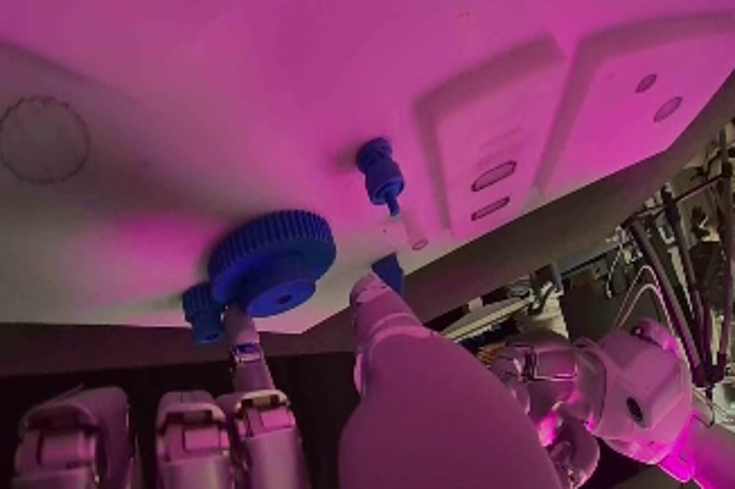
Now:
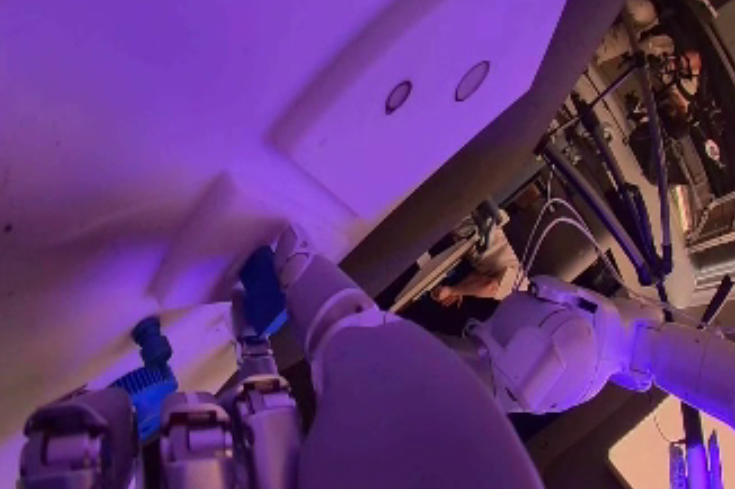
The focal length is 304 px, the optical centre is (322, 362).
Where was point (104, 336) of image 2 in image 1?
[351, 117]
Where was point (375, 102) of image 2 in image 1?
[638, 76]
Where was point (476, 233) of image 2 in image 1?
[531, 295]
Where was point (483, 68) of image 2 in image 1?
[674, 104]
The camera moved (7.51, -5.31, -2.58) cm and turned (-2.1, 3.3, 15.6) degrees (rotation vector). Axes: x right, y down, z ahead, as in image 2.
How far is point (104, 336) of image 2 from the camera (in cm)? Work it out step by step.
Same point in image 1: (351, 117)
Lens distortion: too large to triangulate
Estimated depth ≈ 10.4 cm
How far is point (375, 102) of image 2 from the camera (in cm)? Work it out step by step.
Same point in image 1: (638, 76)
Lens distortion: too large to triangulate
Estimated depth ≈ 8.8 cm
